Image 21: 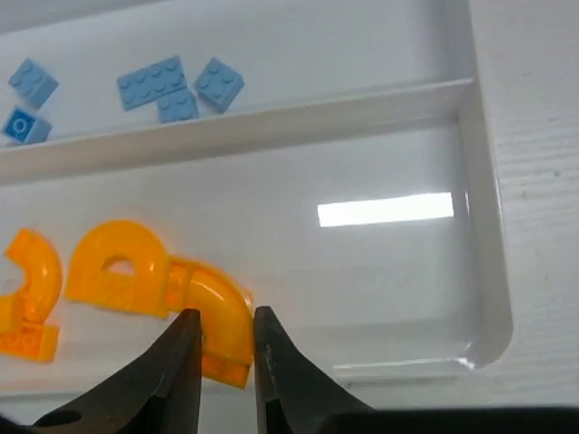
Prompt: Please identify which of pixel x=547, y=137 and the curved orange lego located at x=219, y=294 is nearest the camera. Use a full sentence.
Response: Looking at pixel x=547, y=137 and the curved orange lego located at x=219, y=294, what sits nearer the lens is the curved orange lego located at x=219, y=294.

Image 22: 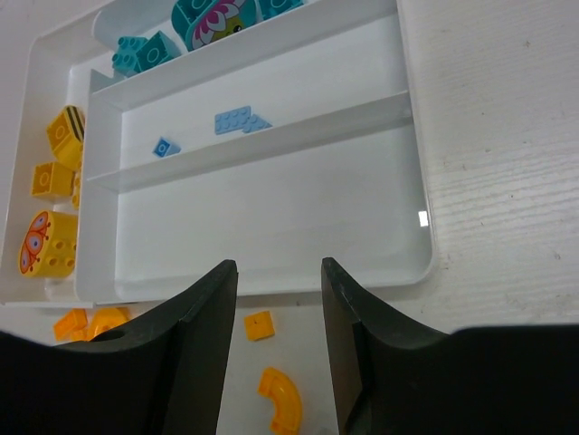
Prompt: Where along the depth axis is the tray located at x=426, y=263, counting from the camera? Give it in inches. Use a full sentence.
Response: The z-distance from the camera to the tray located at x=426, y=263 is 8.0 inches.

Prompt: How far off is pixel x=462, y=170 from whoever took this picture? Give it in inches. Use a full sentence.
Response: In this image, the depth of pixel x=462, y=170 is roughly 8.0 inches.

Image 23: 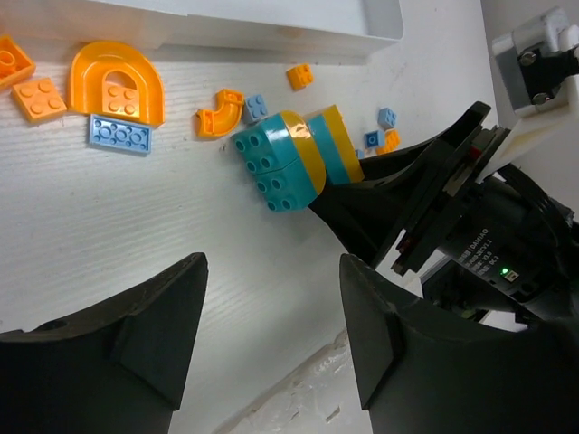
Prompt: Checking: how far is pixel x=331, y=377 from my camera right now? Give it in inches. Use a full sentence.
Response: The estimated depth of pixel x=331, y=377 from the camera is 11.7 inches.

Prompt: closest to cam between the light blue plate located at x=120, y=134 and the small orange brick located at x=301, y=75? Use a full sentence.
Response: Comparing how far the light blue plate located at x=120, y=134 and the small orange brick located at x=301, y=75 are from the camera, the nearer is the light blue plate.

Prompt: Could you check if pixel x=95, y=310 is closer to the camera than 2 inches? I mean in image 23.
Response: No.

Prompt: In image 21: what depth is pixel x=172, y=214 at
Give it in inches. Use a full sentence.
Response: Relative to the camera, pixel x=172, y=214 sits at a depth of 9.0 inches.

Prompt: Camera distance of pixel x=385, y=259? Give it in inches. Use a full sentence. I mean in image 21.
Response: Looking through the camera, pixel x=385, y=259 is about 8.5 inches away.

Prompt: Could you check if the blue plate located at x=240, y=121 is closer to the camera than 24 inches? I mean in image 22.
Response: Yes.

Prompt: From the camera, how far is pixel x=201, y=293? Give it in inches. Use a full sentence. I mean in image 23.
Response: Judging by eye, pixel x=201, y=293 is 5.7 inches from the camera.

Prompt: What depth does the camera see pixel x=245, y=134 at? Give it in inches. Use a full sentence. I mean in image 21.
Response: The distance between the lens and pixel x=245, y=134 is 8.7 inches.

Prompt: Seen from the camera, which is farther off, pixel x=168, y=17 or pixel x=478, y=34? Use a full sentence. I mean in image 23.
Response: Of pixel x=168, y=17 and pixel x=478, y=34, the one with the larger depth is pixel x=478, y=34.

